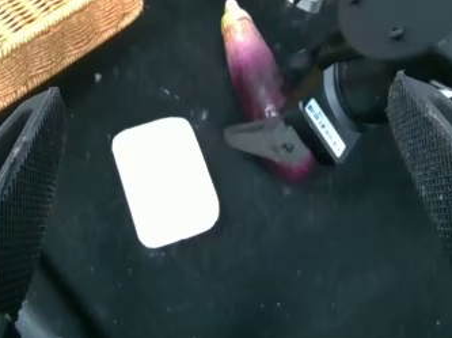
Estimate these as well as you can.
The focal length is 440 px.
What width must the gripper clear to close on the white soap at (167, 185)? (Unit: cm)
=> 6.0 cm
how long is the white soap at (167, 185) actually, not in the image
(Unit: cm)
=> 8.4 cm
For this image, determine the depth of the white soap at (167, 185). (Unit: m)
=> 0.304 m
